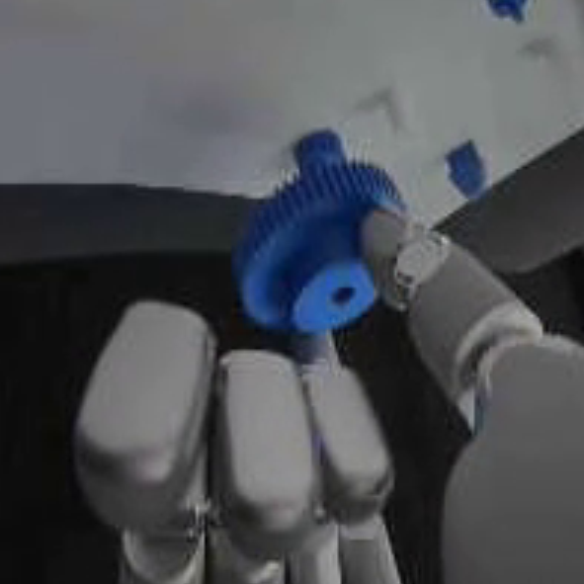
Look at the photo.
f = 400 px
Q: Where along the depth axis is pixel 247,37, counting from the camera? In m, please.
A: approx. 0.124 m
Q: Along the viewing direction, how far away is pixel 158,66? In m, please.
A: approx. 0.124 m
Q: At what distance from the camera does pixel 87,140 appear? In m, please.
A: approx. 0.138 m
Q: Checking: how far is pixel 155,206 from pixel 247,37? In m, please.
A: approx. 0.091 m
